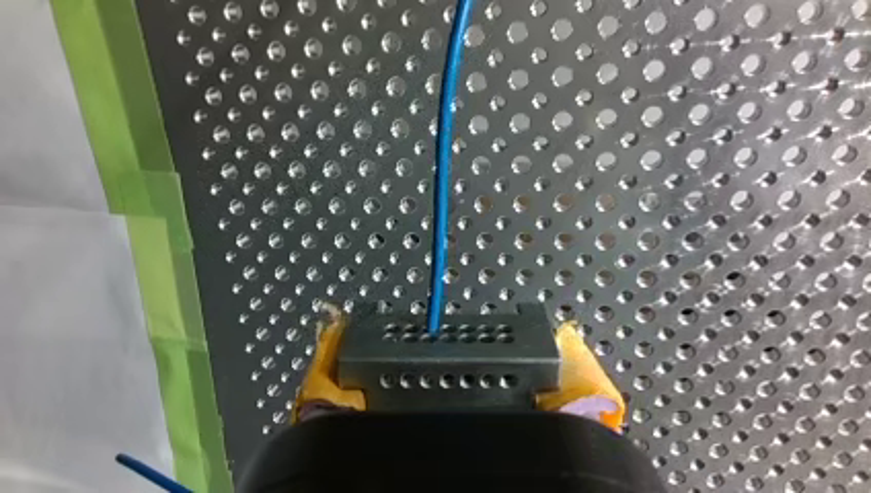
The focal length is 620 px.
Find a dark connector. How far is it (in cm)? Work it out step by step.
Position in the image: (450, 344)
Edge pixels: (339, 357), (557, 357)
Apparent span = 557 - 339 = 218 px
True span ≈ 4.4 cm
Distance = focal length * true span / apparent span = 620 * 4.4 / 218 = 12.5 cm
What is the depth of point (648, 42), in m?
0.272
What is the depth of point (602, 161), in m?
0.297
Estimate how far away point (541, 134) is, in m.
0.297
